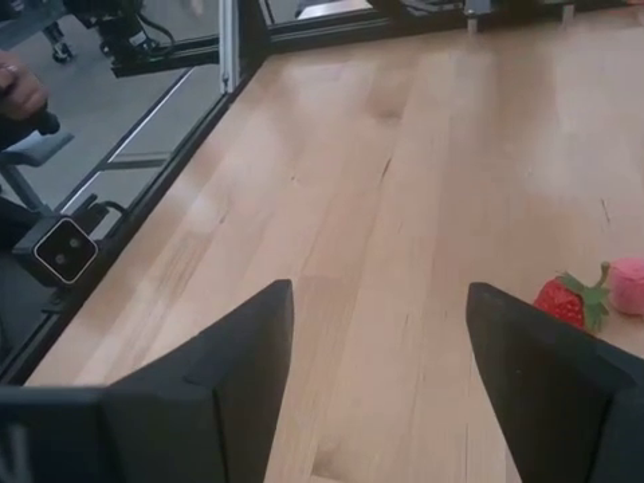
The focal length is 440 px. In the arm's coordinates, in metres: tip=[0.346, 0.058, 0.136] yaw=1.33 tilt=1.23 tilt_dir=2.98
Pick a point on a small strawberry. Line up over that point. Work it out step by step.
Small strawberry: at (565, 302)
Going straight down, the gripper lands: below the picture
Offset right in the picture ≈ 0.087 m
Offset up in the picture ≈ 0.085 m
Picture right, in the arm's axes = (cos(yaw), sin(yaw)) = (cos(1.33), sin(1.33)) = (0.238, 0.971)
Picture up, in the arm's axes = (-sin(yaw), cos(yaw)) = (-0.971, 0.238)
Move = offset right × picture right + offset up × picture up = 0.087 × (0.238, 0.971) + 0.085 × (-0.971, 0.238) = (-0.062, 0.105) m
Goal = tip + move = (0.346, 0.058) + (-0.062, 0.105) = (0.284, 0.163) m
Length of the move = √((-0.062)² + 0.105²) = 0.122 m
Lined up before the move (within 0.02 m)? 0.122 ≥ 0.02, so no
